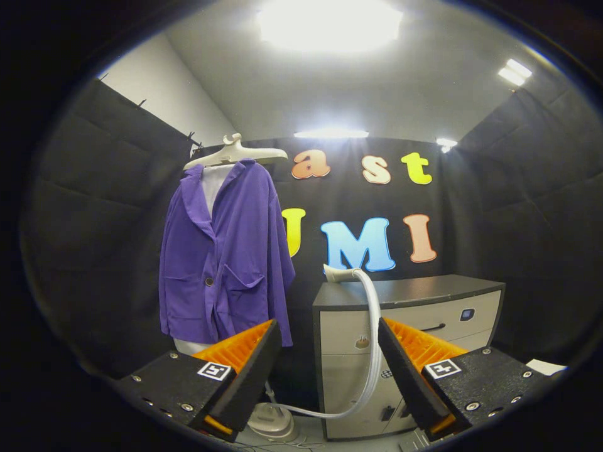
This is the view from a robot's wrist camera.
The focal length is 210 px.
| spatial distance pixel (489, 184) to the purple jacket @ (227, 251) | 1201 mm. |
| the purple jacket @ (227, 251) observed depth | 479 mm. |
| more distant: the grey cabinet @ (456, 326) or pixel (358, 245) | Pixel (358, 245). |
